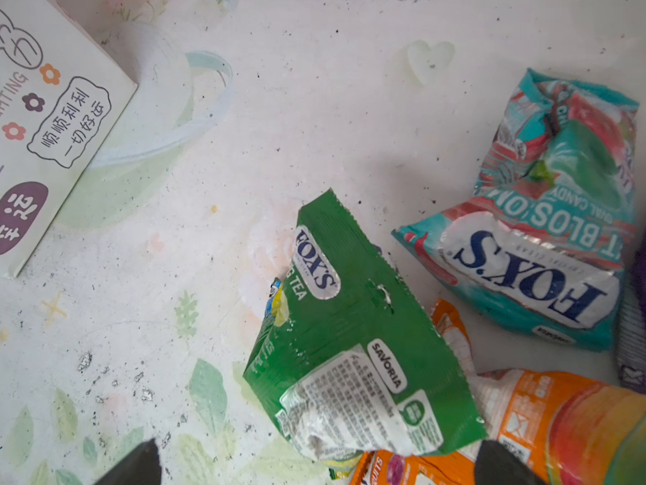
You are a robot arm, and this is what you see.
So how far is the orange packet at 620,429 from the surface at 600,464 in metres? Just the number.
0.015
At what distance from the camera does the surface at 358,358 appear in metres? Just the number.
0.133
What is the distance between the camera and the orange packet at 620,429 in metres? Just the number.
0.124
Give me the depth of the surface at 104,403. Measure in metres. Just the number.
0.262
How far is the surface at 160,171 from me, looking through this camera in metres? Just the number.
0.294
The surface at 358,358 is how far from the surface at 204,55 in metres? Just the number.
0.291
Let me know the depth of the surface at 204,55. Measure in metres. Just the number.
0.307
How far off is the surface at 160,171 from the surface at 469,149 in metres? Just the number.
0.252
